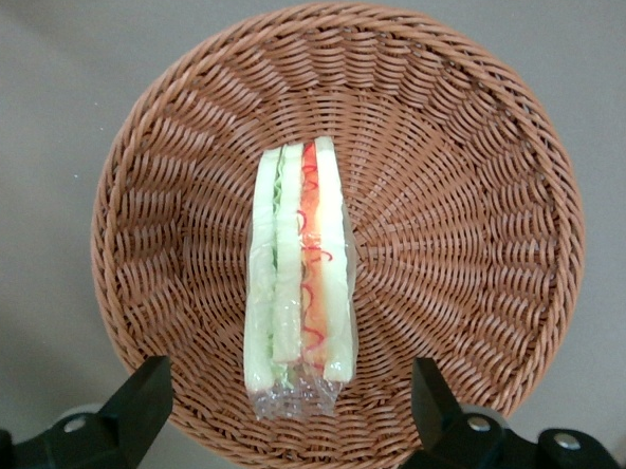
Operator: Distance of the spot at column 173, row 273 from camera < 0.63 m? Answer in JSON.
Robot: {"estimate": true}
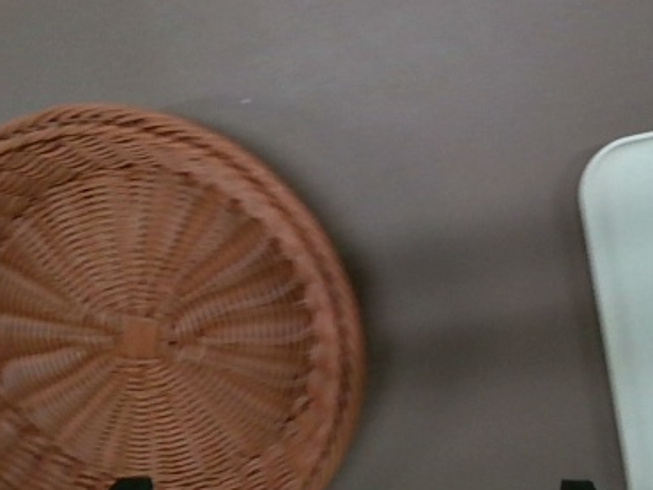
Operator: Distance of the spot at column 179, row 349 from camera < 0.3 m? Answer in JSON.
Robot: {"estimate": false}
